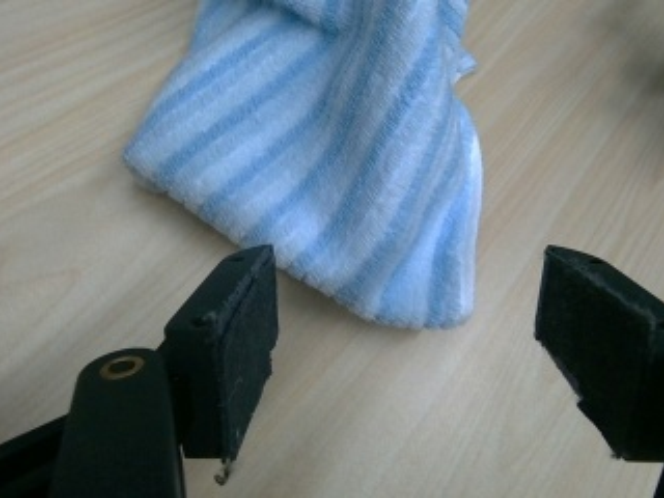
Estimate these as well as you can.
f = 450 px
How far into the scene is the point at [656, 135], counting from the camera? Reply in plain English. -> The point at [656, 135] has a depth from the camera of 27.3 cm.
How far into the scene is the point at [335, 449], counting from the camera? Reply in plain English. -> The point at [335, 449] has a depth from the camera of 16.4 cm.
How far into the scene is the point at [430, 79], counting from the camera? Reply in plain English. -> The point at [430, 79] has a depth from the camera of 14.4 cm.
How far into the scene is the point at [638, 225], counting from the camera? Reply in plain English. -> The point at [638, 225] has a depth from the camera of 24.1 cm.
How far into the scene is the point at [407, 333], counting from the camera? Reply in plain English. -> The point at [407, 333] has a depth from the camera of 18.6 cm.
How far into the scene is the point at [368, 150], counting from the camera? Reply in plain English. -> The point at [368, 150] has a depth from the camera of 15.3 cm.
